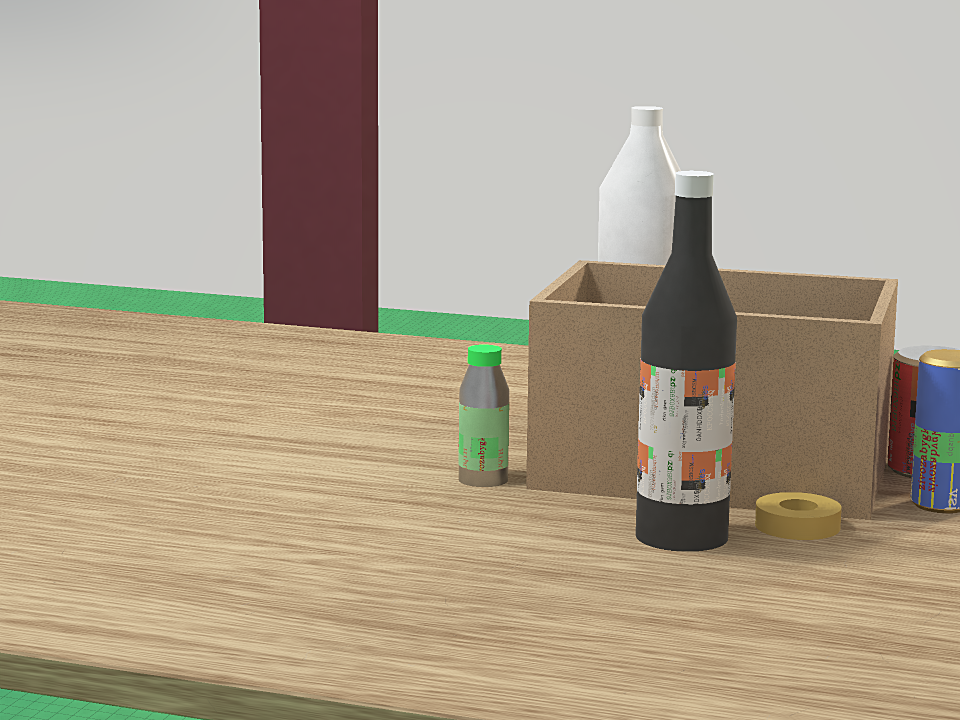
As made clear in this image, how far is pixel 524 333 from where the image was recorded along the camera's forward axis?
648.8 centimetres

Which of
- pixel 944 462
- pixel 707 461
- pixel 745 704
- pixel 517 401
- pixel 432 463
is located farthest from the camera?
pixel 517 401

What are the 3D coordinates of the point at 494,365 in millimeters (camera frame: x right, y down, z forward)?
(13, 5, 1786)

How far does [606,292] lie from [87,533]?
557 millimetres

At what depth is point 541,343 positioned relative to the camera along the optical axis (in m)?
1.763

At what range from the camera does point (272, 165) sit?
340.2 centimetres

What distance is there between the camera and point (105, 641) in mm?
1434

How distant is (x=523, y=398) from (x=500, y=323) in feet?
14.841

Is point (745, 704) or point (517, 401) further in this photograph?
point (517, 401)

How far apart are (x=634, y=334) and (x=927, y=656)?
43.1cm

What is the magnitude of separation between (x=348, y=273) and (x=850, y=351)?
5.883 ft

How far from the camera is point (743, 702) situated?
134.0 centimetres

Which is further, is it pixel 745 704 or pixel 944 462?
pixel 944 462

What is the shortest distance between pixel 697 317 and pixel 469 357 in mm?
268

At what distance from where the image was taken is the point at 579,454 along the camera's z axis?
5.829 feet

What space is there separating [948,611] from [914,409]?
346mm

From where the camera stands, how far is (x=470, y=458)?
179.9 centimetres

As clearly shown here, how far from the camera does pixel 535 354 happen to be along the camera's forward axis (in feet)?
5.796

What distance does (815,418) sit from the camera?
1714 millimetres

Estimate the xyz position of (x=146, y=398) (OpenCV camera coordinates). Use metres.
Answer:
(-0.343, 0.040, 2.091)

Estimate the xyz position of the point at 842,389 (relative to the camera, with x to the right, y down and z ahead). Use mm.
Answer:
(304, 25, 1702)

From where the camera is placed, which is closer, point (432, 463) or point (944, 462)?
point (944, 462)

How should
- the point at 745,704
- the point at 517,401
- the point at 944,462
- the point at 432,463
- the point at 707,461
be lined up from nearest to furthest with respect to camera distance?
the point at 745,704
the point at 707,461
the point at 944,462
the point at 432,463
the point at 517,401
